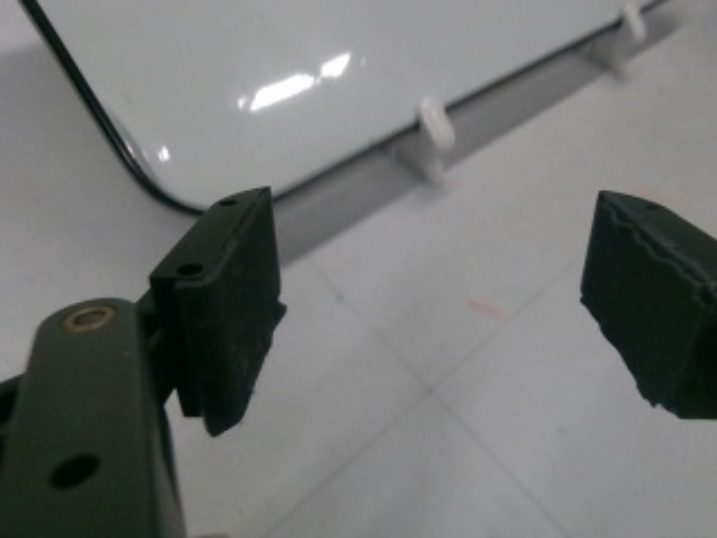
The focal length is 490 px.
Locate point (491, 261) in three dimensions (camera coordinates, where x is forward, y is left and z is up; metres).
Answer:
(0.205, -0.057, 0.003)

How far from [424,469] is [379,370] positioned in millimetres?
37

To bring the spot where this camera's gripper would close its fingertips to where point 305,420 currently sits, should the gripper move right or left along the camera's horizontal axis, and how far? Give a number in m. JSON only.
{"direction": "left", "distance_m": 0.032}

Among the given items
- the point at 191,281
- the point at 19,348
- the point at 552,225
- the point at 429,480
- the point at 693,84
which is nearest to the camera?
the point at 191,281

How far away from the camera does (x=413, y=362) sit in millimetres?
176

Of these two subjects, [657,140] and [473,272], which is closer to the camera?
[473,272]

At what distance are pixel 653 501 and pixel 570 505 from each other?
2.9cm

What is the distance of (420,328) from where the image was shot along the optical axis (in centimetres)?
18.4

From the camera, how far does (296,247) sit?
0.204m

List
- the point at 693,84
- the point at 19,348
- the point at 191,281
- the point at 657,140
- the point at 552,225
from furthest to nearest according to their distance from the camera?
the point at 693,84 > the point at 657,140 > the point at 552,225 > the point at 19,348 > the point at 191,281

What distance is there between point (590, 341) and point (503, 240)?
5.7 cm

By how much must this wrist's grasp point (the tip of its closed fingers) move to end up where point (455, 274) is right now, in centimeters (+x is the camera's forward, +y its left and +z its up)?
(9.3, -2.6, -0.7)

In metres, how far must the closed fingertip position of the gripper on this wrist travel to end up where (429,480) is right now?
0.085

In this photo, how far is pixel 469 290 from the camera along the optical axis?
195mm

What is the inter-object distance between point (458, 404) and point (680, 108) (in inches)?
9.70

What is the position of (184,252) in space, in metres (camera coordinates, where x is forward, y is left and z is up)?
(0.086, 0.029, 0.003)

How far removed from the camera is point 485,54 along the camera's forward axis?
22.5 centimetres

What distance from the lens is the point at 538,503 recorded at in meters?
0.149

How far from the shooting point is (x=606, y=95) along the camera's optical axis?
0.282 m

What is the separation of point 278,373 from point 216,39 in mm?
117

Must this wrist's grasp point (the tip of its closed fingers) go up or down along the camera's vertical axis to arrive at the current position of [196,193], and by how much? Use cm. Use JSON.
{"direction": "up", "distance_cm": 2.0}

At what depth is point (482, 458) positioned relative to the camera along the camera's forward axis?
15.6cm

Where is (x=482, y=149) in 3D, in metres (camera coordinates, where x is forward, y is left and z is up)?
(0.247, -0.065, 0.062)

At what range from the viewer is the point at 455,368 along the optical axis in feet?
0.574

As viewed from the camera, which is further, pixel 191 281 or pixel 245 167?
pixel 245 167

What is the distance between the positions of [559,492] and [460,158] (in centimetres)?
15.8
